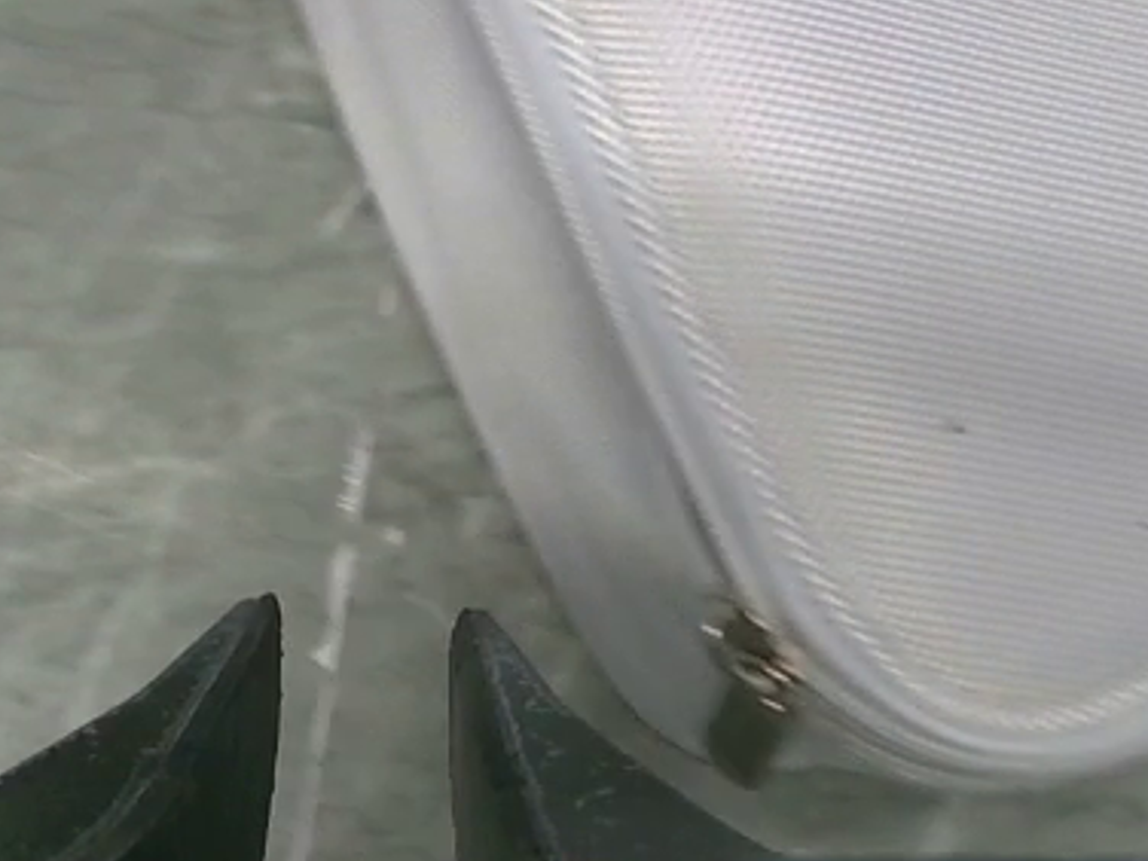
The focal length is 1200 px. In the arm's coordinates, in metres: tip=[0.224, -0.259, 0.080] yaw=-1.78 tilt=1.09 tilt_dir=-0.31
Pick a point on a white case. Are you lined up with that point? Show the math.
White case: at (874, 141)
Going straight down, the gripper lands at: (308, 663)
Offset right in the picture: about 0.056 m
Offset up in the picture: about 0.058 m
Picture right, in the arm's axes = (cos(yaw), sin(yaw)) = (cos(-1.78), sin(-1.78)) = (-0.208, -0.978)
Picture up, in the arm's axes = (-sin(yaw), cos(yaw)) = (0.978, -0.208)
Move = offset right * picture right + offset up * picture up = 0.056 * (-0.208, -0.978) + 0.058 * (0.978, -0.208) = (0.045, -0.067) m
New position = tip + move = (0.224, -0.259) + (0.045, -0.067) = (0.269, -0.326) m
Length of the move = sqrt(0.045^2 + (-0.067)^2) = 0.081 m
Lined up (within 0.02 m)? 0.081 >= 0.02, so no
